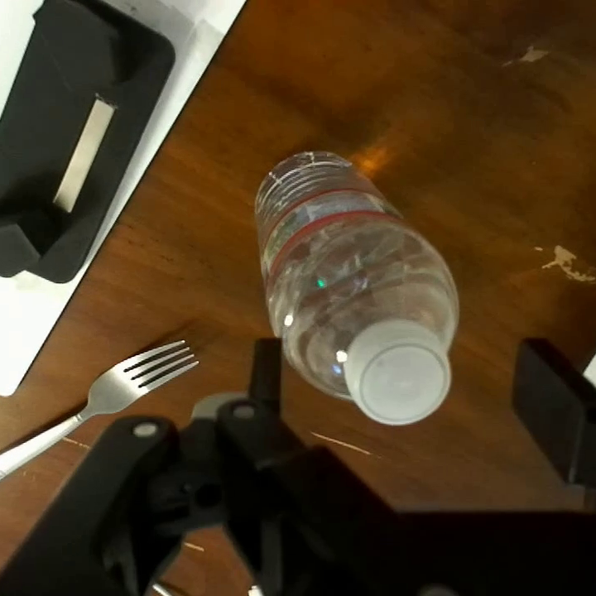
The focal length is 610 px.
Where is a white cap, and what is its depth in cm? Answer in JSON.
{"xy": [396, 354], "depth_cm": 16.1}
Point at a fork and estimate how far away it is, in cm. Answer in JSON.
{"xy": [164, 362], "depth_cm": 36.5}
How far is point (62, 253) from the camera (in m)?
0.316
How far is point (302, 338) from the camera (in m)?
0.191
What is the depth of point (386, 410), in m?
0.166
